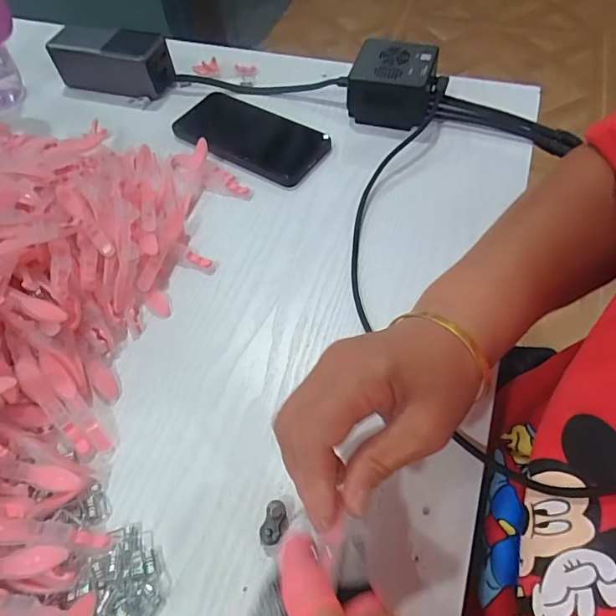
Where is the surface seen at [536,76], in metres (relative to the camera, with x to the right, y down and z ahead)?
(0.992, -1.006, 2.039)

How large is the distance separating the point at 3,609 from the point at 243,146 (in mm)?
397

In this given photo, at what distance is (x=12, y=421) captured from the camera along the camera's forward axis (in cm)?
31.4

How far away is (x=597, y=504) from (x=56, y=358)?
1.099ft

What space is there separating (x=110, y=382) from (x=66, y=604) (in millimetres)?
138

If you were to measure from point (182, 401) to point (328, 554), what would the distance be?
160mm

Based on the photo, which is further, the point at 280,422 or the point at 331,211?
the point at 331,211

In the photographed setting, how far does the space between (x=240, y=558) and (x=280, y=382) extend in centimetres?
11.3

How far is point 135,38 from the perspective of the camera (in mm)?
509

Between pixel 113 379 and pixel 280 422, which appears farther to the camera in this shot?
pixel 113 379

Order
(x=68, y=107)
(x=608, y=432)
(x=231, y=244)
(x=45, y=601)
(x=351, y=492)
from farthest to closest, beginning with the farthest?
(x=68, y=107) > (x=231, y=244) > (x=45, y=601) > (x=608, y=432) > (x=351, y=492)

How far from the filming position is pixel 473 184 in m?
0.441

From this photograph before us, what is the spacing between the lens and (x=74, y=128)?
51.6 cm

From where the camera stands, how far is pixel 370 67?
457 mm

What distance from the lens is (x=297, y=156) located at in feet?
1.486

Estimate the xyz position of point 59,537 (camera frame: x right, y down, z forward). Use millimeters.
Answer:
(-143, 133, 271)

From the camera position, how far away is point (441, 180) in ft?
1.456

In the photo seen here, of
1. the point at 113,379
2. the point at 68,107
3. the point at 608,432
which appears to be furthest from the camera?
the point at 68,107

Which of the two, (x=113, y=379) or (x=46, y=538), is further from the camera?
(x=113, y=379)

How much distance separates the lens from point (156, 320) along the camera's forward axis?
372 millimetres

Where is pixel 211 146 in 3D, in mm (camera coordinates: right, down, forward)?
(-96, -161, 466)

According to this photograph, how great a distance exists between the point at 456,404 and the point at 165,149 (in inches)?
15.94

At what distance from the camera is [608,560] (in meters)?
0.207
